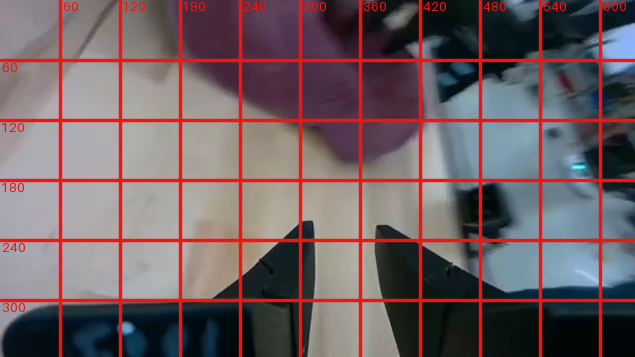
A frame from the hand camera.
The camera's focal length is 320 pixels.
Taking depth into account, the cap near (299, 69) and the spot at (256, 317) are 11 inches apart.
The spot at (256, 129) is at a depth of 12 inches.
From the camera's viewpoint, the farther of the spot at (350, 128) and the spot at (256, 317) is the spot at (350, 128).
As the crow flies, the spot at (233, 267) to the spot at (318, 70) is 7 inches.
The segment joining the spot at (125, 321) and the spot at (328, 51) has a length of 11 inches.
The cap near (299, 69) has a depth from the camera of 11 inches.
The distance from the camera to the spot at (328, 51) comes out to 11 inches.
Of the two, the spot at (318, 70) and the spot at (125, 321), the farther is the spot at (318, 70).
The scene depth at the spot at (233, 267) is 9 inches.
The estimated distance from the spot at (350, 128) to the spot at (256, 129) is 4 inches.
